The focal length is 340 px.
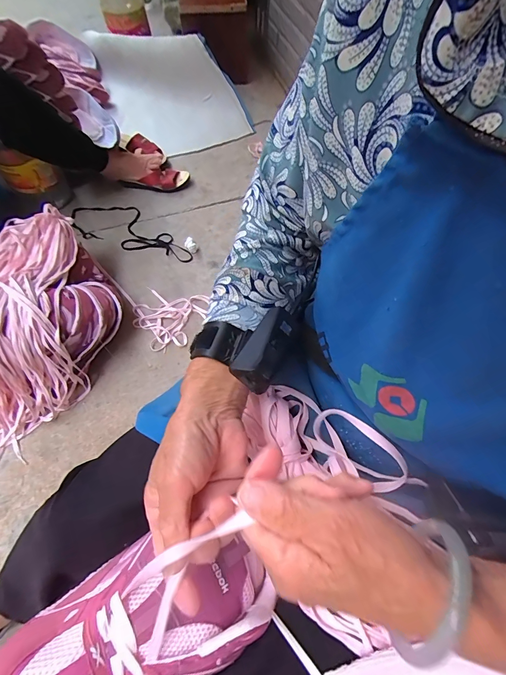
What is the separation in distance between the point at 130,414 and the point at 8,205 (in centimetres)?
70.8

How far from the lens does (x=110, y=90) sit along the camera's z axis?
1.44 metres

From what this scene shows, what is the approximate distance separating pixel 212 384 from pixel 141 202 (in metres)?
1.03

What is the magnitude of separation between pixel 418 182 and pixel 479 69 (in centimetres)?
5.0

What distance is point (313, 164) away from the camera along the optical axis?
0.754 ft

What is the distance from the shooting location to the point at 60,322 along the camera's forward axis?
0.70m

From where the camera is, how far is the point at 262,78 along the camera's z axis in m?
1.47

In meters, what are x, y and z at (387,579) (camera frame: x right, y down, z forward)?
(0.062, 0.112, 0.155)

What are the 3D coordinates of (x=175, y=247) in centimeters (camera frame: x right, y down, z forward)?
(-23.4, -26.9, 100.8)

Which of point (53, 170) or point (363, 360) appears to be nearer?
point (363, 360)

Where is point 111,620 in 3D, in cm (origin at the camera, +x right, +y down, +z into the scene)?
(-10.8, 21.7, 25.7)

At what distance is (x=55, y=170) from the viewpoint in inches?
39.10

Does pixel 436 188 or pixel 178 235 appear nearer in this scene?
pixel 436 188

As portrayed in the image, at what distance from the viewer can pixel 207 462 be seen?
23.5 centimetres

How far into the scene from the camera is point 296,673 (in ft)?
0.83

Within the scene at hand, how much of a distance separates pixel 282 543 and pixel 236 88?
1643 mm

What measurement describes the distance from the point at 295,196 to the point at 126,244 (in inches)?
33.98

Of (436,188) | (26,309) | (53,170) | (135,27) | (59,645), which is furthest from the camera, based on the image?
(135,27)

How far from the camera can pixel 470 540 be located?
20.4 centimetres

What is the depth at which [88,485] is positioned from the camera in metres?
0.34

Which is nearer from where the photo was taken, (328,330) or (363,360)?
(363,360)

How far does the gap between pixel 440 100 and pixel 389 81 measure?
0.07 metres

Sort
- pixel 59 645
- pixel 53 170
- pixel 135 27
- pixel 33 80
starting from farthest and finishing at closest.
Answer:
pixel 135 27, pixel 53 170, pixel 33 80, pixel 59 645
